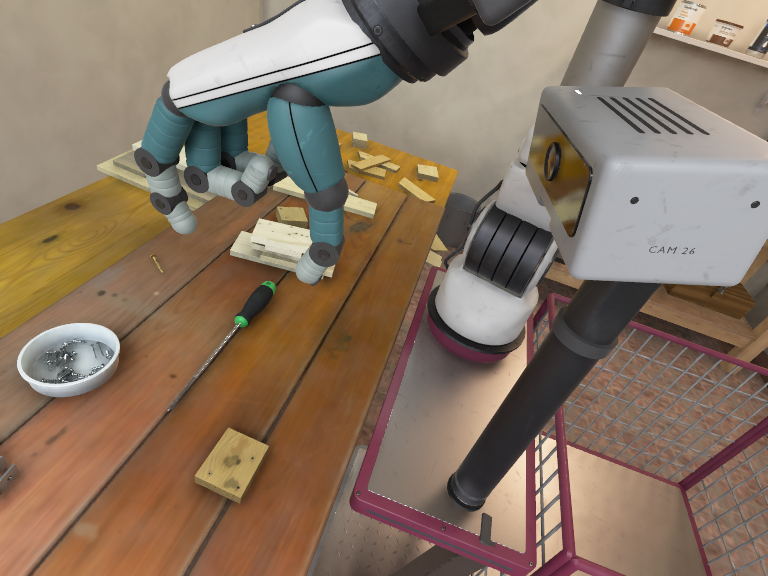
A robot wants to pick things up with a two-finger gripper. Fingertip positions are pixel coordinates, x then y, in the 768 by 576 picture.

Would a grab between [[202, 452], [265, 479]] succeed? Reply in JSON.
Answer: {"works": true}

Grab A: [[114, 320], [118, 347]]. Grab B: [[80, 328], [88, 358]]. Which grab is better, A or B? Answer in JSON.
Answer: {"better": "B", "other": "finger_hits_object"}

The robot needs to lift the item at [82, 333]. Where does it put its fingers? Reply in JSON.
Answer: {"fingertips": [[6, 376], [91, 356]]}

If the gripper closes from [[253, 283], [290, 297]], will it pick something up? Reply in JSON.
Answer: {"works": false, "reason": "off_balance"}

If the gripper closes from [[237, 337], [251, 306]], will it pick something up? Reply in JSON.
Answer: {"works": false, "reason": "finger_hits_object"}

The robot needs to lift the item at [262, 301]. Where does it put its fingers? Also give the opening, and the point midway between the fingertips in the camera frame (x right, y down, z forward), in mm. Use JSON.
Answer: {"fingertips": [[233, 312], [260, 324]], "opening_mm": 44, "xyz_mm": [-198, 44, 619]}

